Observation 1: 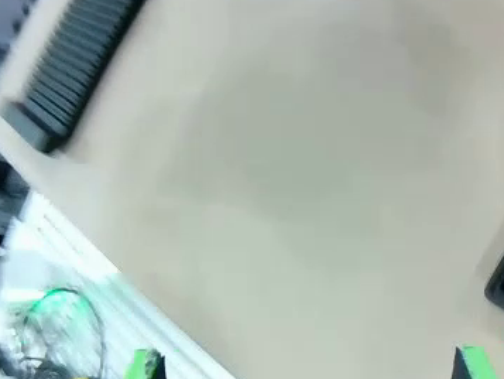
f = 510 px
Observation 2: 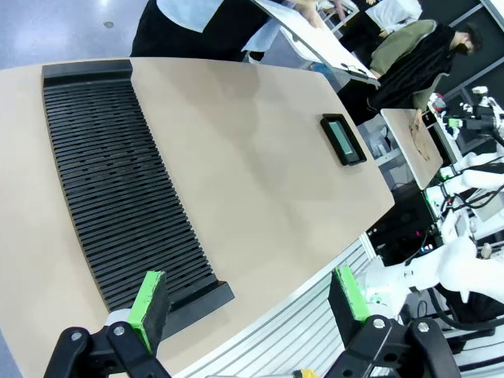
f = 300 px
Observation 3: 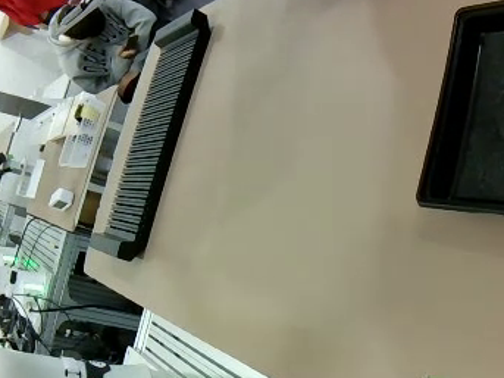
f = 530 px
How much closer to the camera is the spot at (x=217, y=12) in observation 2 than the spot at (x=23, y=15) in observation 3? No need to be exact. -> 2865 millimeters
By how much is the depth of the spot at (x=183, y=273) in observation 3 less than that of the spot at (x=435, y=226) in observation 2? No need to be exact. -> 934 millimeters
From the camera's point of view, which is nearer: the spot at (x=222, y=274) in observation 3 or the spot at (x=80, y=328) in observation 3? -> The spot at (x=222, y=274) in observation 3
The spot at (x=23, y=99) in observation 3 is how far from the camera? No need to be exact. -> 2245 millimeters
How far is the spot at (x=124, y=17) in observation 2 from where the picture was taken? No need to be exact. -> 1766 millimeters
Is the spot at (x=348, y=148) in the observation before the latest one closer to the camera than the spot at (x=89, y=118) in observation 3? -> Yep
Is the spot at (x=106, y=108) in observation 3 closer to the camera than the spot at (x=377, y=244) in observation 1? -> Nope
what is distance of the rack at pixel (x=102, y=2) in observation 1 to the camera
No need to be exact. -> 730 millimeters
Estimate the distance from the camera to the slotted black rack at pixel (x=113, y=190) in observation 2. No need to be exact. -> 420 millimeters
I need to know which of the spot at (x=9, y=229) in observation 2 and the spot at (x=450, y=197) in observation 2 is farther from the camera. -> The spot at (x=450, y=197) in observation 2
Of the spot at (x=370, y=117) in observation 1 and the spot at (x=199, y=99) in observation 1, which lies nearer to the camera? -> The spot at (x=370, y=117) in observation 1
